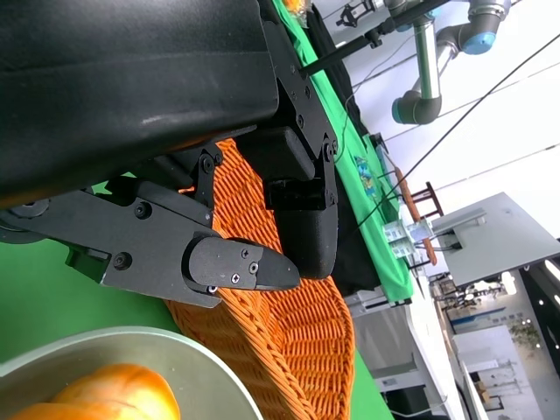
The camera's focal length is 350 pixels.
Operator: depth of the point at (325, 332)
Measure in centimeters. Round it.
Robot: ~41 cm
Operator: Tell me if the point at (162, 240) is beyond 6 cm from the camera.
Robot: Yes
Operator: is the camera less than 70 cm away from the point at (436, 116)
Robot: No
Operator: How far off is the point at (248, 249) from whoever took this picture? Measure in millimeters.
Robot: ~117 mm
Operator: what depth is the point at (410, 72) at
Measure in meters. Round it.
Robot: ~1.75 m
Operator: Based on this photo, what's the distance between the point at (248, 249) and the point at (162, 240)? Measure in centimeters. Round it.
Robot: ~3 cm
